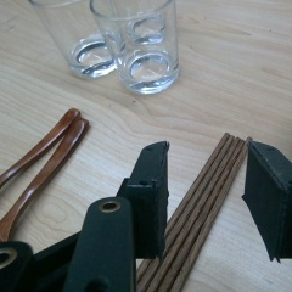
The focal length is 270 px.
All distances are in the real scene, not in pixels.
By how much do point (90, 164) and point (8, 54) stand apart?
229 millimetres

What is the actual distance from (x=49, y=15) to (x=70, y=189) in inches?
6.22

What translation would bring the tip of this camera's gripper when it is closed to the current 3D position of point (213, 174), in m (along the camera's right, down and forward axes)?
(0.028, 0.016, 0.095)

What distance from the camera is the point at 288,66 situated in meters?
0.259

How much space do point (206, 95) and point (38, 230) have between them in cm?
18.7

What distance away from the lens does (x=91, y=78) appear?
12.16 inches

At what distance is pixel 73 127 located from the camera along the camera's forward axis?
0.260 meters

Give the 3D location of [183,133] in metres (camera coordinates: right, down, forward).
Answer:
(0.034, -0.012, 0.237)

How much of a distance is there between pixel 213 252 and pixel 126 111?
156 mm

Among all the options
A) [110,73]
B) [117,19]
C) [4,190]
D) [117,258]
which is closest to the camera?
[117,258]

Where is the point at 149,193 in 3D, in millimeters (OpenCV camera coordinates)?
(1, 13, 75)

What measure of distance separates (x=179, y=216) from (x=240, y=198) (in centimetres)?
4.7

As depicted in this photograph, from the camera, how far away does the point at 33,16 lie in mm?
421

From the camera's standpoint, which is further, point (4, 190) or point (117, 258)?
point (4, 190)

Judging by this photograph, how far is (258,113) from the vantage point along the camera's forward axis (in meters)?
0.232

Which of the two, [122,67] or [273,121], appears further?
[122,67]

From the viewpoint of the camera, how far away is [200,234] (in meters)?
0.180

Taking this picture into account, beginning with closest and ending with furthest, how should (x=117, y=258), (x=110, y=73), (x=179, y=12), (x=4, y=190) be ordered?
1. (x=117, y=258)
2. (x=4, y=190)
3. (x=110, y=73)
4. (x=179, y=12)

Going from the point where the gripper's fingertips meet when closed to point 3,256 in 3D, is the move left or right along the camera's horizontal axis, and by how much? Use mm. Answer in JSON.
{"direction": "left", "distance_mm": 56}

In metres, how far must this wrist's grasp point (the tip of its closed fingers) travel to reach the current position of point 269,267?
0.104

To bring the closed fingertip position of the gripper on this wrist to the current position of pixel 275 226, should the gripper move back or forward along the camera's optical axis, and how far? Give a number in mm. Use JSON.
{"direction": "back", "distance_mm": 37}

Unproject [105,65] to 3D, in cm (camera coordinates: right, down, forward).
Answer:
(-4.4, -9.1, 30.5)

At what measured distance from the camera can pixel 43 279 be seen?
6.3cm

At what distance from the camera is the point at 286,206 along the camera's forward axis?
6.8 centimetres

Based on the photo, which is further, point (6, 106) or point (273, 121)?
point (6, 106)

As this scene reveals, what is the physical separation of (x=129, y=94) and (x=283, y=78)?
0.524 feet

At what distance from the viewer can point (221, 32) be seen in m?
0.314
